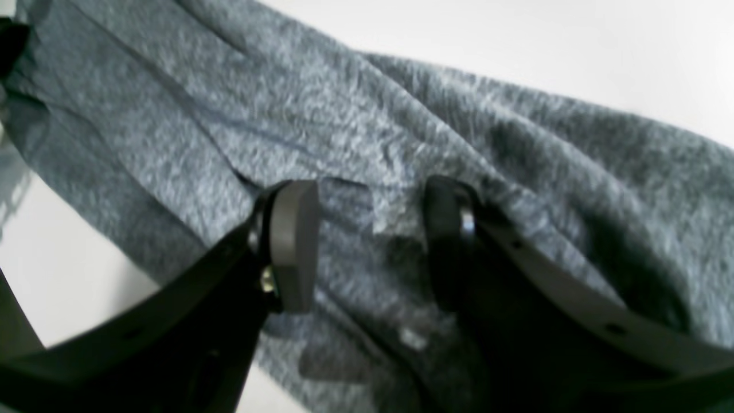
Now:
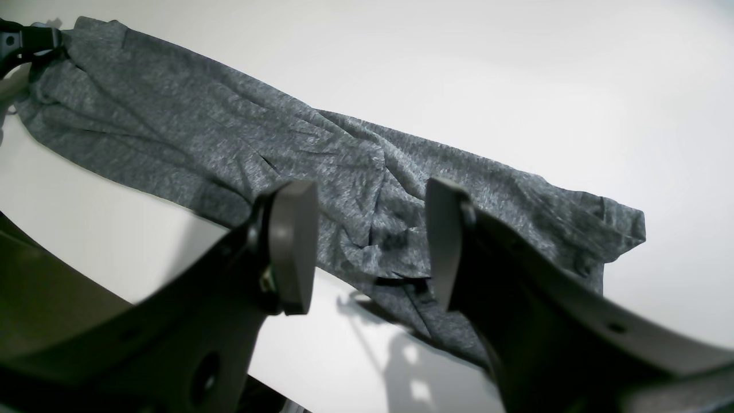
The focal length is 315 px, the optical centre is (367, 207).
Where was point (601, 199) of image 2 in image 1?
out of view
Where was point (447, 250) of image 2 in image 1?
on the gripper
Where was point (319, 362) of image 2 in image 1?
out of view
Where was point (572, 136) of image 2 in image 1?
out of view
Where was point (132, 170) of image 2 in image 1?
out of view
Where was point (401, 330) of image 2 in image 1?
out of view
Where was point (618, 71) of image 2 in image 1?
out of view
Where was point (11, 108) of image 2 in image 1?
out of view
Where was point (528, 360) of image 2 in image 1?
on the gripper
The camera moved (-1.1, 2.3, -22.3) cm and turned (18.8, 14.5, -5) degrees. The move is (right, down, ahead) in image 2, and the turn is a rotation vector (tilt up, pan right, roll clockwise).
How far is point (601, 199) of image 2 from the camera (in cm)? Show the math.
In image 1: out of view, so can't triangulate
Depth: about 25.3 cm
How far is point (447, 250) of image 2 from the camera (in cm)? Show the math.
In image 1: it moves with the camera, so can't triangulate
Depth: about 9.3 cm
